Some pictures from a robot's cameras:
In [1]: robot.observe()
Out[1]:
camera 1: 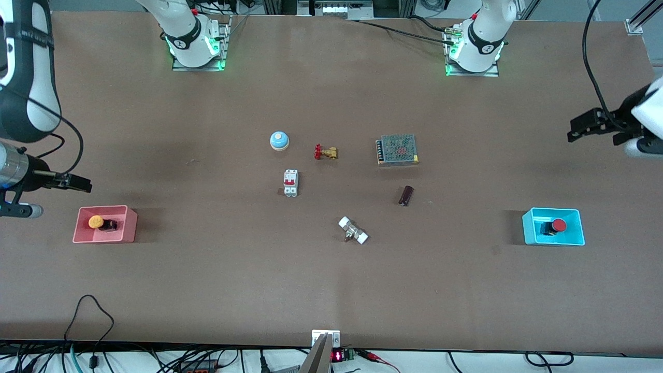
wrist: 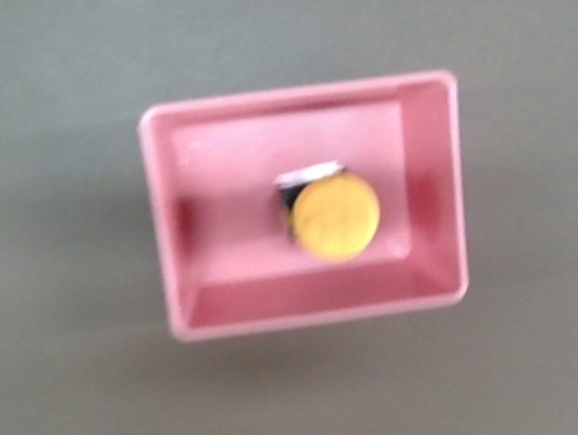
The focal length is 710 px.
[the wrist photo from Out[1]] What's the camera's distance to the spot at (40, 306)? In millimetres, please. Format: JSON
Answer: {"estimate_mm": 389}
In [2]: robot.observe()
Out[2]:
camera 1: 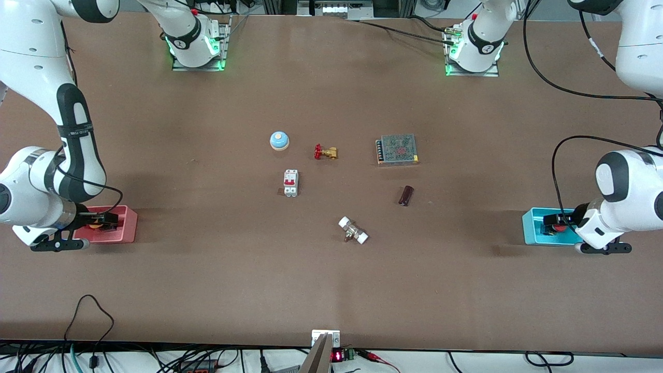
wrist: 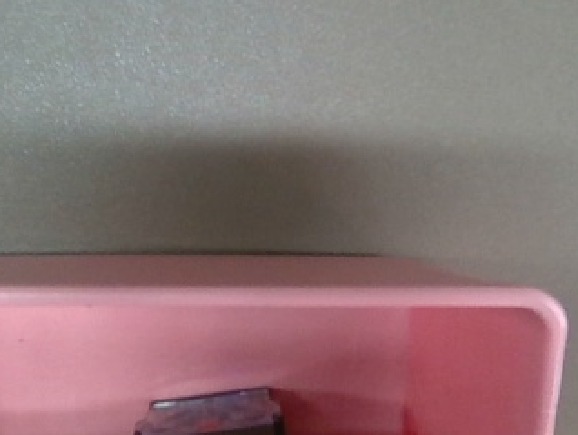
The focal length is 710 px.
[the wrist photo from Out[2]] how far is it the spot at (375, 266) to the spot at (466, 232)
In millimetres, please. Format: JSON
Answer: {"estimate_mm": 42}
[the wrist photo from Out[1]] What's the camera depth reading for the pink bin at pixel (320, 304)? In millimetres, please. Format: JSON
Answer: {"estimate_mm": 359}
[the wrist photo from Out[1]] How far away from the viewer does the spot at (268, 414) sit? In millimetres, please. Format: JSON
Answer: {"estimate_mm": 410}
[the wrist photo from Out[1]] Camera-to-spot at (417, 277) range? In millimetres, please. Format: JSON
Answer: {"estimate_mm": 383}
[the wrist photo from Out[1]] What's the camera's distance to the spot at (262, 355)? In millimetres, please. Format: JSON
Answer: {"estimate_mm": 406}
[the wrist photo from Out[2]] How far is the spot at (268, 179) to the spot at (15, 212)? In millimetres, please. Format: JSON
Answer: {"estimate_mm": 66}
